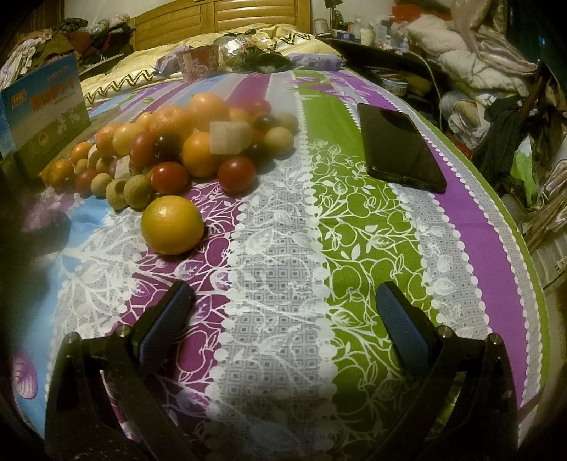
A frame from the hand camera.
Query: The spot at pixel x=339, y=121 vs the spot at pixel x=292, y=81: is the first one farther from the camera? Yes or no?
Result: No
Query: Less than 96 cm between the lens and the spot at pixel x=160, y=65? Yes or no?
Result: Yes
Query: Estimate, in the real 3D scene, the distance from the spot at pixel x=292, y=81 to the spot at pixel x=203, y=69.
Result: Roughly 29.6 cm
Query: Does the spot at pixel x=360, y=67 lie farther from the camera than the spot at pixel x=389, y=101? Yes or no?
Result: Yes
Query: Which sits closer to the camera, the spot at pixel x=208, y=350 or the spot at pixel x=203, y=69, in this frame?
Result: The spot at pixel x=208, y=350
